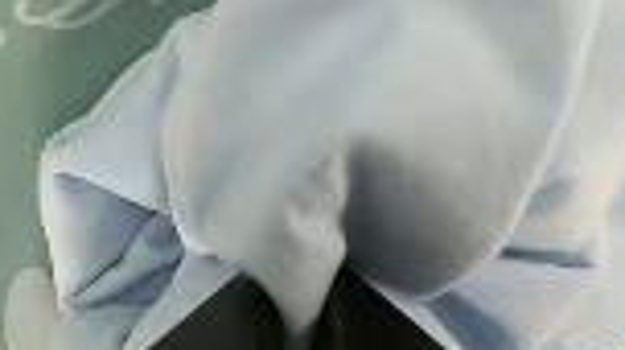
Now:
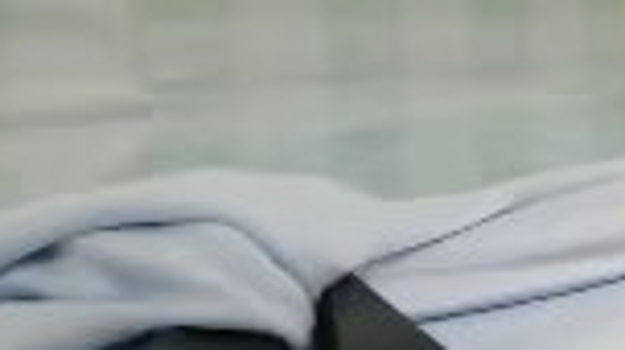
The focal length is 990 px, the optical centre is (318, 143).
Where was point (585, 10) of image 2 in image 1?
out of view
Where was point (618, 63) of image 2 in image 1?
out of view
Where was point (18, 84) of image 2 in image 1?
out of view
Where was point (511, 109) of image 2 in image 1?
out of view
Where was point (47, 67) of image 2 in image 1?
out of view
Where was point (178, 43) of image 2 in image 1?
out of view
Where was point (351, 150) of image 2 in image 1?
out of view
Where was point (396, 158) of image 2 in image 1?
out of view
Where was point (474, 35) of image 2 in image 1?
out of view
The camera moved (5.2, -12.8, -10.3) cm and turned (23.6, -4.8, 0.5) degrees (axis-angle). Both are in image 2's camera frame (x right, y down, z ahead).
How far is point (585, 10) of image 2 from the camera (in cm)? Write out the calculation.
Match in image 1: out of view, so can't triangulate
Depth: about 43.1 cm
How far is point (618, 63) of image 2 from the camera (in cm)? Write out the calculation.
Match in image 1: out of view, so can't triangulate
Depth: about 44.5 cm
